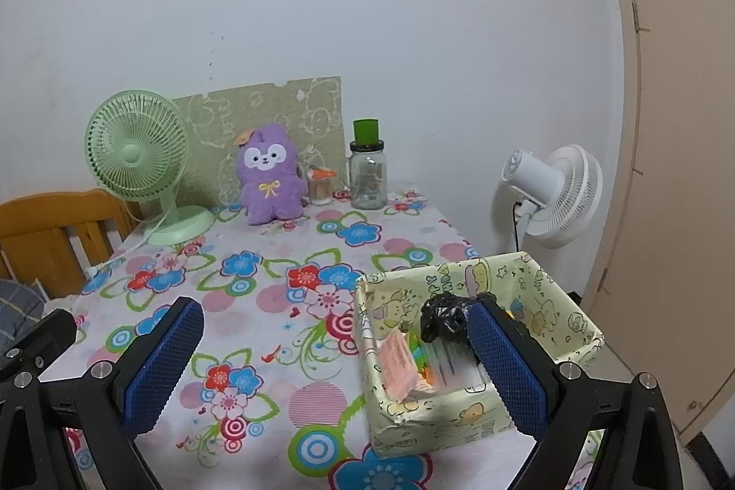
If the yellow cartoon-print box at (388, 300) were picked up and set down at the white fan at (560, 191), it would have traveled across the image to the right.
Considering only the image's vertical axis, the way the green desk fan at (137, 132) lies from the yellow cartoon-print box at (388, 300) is up.
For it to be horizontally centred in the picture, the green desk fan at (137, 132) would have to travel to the right.
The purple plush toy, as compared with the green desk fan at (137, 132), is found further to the right in the image.
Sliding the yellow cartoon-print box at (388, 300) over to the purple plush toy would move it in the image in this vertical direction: up.
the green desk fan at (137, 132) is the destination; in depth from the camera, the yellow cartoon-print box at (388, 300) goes farther
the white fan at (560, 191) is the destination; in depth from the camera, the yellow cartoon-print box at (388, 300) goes farther
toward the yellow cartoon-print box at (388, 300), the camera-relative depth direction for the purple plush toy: closer
